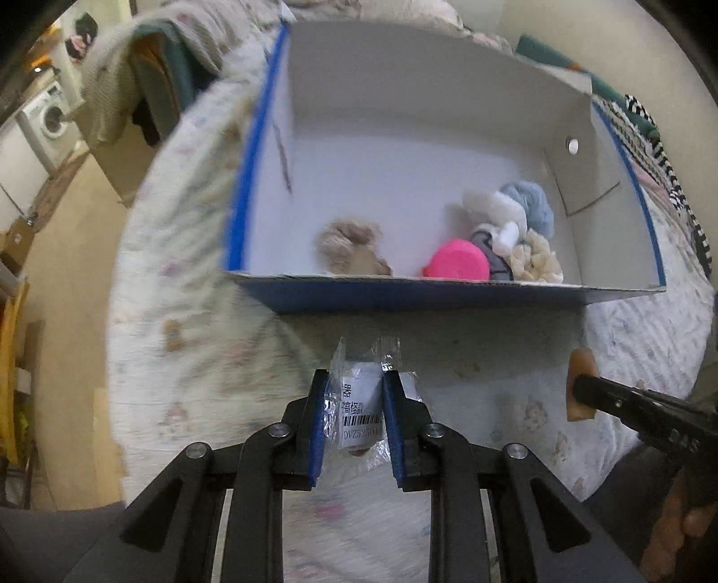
The distance from the camera to the point at (x=501, y=157) is 259 millimeters.
The depth at the point at (x=200, y=448) is 65 millimeters.
The distance of the point at (x=501, y=157) from the point at (x=348, y=339) is about 272 millimeters.
The camera's distance to the point at (x=329, y=519) comes out to 140 millimeters.
For the point at (x=414, y=138) versus the point at (x=300, y=537), closer to the camera is the point at (x=300, y=537).
In the real scene, the point at (x=200, y=448) and the point at (x=329, y=519) are separated by 126 millimeters, point to point.
